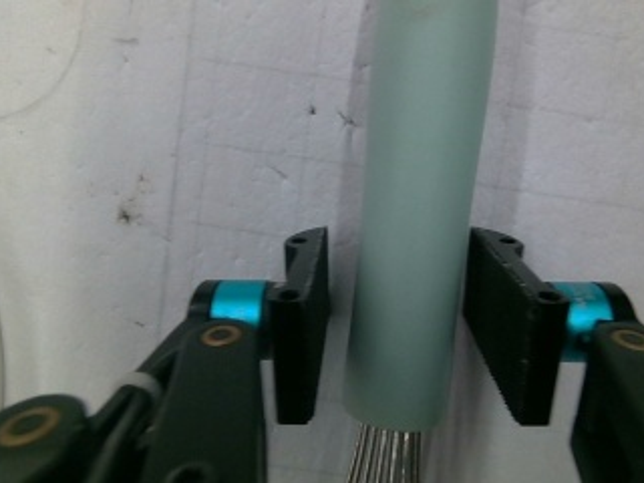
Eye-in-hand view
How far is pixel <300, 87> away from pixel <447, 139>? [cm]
Looks like 4.4 cm.

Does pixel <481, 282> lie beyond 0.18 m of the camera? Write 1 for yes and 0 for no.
0

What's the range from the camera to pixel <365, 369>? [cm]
It's roughly 7.9 cm from the lens.

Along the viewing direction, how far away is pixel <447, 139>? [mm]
About 77 mm from the camera.

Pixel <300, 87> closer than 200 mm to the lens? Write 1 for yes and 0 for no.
1

